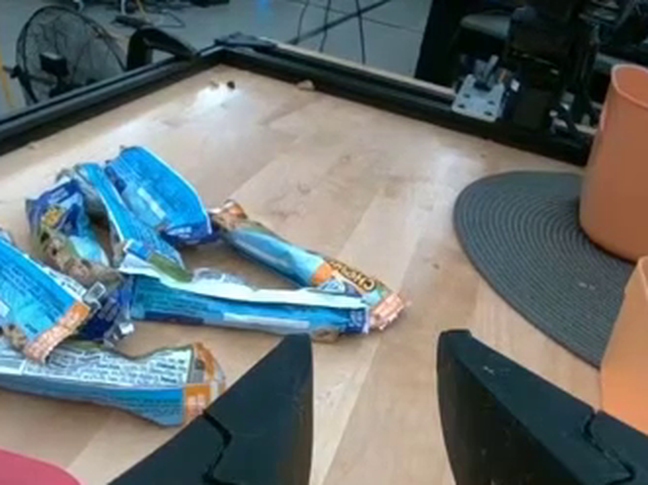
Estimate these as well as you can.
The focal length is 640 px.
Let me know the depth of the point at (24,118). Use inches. about 18.7 inches
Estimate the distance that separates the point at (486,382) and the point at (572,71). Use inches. about 25.5 inches
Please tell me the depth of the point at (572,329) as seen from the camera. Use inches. about 15.4 inches
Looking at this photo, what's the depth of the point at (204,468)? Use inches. about 2.5 inches
